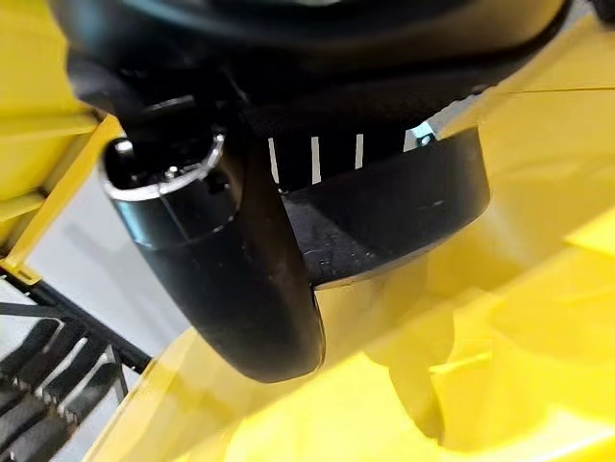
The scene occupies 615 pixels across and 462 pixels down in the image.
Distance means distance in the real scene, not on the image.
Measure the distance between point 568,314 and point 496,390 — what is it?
0.164 feet

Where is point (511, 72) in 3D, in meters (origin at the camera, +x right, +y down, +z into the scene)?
(0.043, -0.035, 0.061)

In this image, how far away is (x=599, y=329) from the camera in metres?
0.122

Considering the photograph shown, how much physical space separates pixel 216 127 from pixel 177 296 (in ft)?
0.120

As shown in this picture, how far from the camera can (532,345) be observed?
0.135m

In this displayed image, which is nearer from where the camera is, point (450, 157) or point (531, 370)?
point (450, 157)

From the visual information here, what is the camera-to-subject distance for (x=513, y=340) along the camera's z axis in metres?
0.142

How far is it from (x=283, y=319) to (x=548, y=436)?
11.8cm

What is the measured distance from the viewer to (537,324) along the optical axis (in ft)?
0.459

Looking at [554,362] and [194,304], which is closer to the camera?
[194,304]

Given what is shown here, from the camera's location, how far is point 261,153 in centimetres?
6.3

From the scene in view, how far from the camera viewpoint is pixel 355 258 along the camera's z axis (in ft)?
0.255

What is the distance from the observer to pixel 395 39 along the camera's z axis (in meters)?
0.048

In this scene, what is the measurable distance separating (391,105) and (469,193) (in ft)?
0.135

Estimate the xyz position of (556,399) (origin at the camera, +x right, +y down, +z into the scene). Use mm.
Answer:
(99, 64, 113)

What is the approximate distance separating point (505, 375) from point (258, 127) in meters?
0.150

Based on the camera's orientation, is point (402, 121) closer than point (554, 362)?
Yes

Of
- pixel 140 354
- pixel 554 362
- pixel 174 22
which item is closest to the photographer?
pixel 174 22

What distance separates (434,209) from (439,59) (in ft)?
0.126

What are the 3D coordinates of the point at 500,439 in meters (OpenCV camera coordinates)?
(0.079, 0.081, 0.117)

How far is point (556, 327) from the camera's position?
0.438 ft

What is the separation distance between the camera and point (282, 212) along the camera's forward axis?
0.068 m

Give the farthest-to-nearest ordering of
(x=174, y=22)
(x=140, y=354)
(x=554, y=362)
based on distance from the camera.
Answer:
(x=140, y=354) > (x=554, y=362) > (x=174, y=22)
